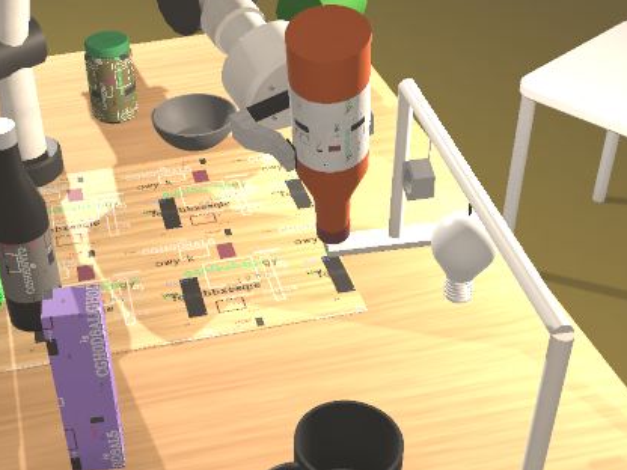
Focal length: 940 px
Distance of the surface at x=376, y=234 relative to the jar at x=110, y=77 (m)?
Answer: approx. 0.441 meters
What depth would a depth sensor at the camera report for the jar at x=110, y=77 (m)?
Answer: approx. 1.255 meters
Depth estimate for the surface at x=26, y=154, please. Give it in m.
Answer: approx. 1.155 meters
